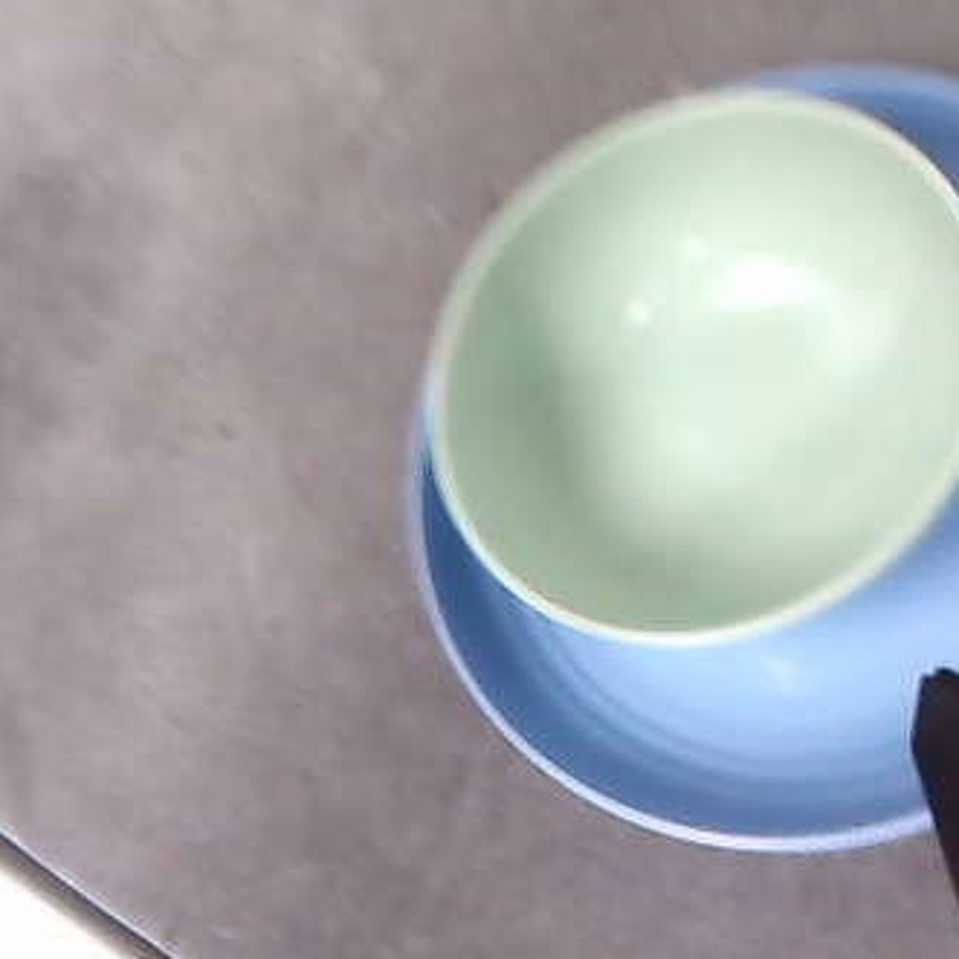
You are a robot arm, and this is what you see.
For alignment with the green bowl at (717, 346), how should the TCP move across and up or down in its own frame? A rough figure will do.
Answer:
You'd move 8cm right and 5cm down.
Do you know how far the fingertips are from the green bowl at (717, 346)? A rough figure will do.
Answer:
The gap is 26cm.
